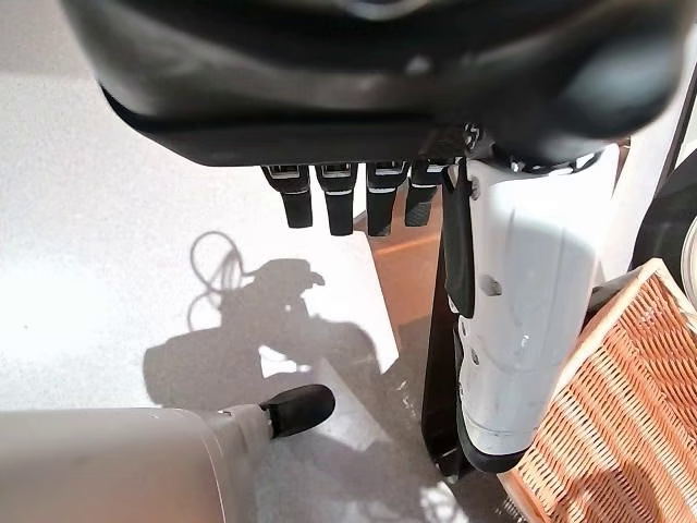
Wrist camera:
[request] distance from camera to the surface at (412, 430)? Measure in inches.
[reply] 22.8 in
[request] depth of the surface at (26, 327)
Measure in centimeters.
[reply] 46.1 cm
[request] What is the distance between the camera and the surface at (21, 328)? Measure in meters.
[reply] 0.459 m
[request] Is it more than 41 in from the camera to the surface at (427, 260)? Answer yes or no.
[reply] No
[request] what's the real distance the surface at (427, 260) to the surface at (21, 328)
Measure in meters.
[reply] 0.614 m
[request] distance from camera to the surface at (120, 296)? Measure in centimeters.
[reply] 50.0 cm
